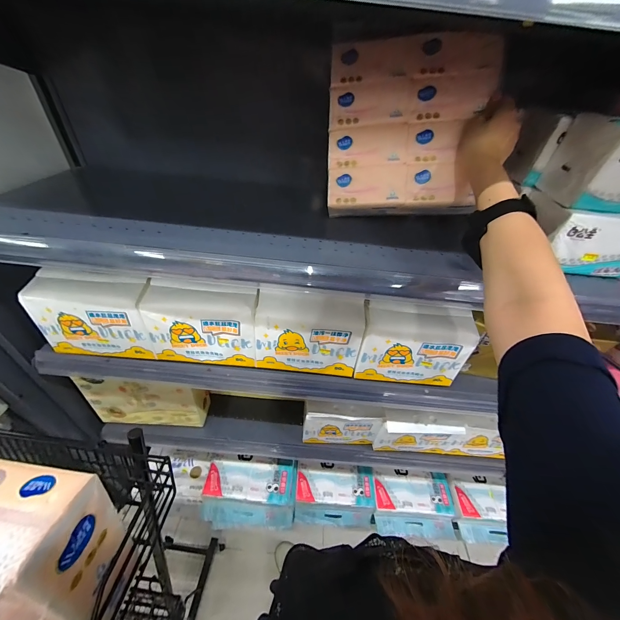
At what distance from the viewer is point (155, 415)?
77.2 cm

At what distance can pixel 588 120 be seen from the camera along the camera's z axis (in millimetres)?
356

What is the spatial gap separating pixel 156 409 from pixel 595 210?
0.997m

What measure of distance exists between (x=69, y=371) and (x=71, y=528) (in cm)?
47.7

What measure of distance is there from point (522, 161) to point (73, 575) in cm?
79.7

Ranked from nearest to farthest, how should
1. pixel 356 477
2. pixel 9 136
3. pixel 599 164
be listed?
pixel 599 164, pixel 9 136, pixel 356 477

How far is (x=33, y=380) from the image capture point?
2.129 feet

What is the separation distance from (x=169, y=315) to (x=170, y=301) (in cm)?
2.5

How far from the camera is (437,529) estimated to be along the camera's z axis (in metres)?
1.018

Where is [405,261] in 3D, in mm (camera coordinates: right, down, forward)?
(149, -75, 427)

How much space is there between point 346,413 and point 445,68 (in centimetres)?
71.3

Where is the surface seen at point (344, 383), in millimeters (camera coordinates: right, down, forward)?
(76, 162, 602)

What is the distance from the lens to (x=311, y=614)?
65.2cm

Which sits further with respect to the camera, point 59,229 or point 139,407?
point 139,407

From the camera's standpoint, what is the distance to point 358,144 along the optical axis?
1.441 feet

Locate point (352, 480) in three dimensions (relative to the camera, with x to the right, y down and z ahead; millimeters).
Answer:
(170, 676, 1083)

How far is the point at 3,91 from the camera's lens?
562 mm

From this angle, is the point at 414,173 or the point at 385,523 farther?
the point at 385,523

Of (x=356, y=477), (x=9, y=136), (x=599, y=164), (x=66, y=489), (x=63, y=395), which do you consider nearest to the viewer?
(x=66, y=489)

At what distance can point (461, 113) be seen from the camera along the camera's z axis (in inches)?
15.89

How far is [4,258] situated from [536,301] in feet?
2.261

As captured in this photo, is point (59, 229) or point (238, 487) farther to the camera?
point (238, 487)

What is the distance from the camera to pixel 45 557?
24.1 centimetres
